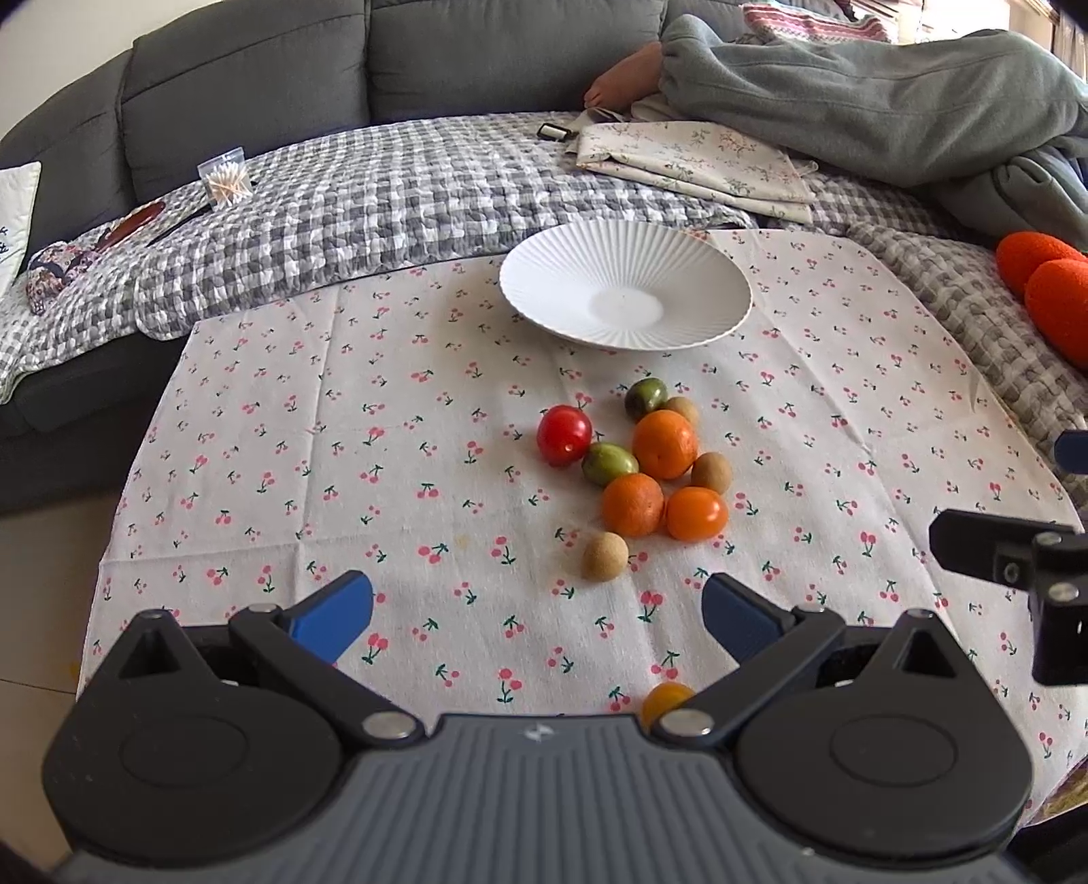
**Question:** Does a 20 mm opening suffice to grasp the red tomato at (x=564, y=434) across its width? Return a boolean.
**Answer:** false

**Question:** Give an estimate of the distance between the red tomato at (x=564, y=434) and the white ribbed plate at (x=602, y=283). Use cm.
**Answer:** 20.9 cm

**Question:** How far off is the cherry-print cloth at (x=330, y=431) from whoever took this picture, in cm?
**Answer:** 36.1 cm

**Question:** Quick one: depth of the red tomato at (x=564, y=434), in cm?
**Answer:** 31.4 cm

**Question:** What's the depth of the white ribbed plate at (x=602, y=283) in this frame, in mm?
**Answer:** 455 mm

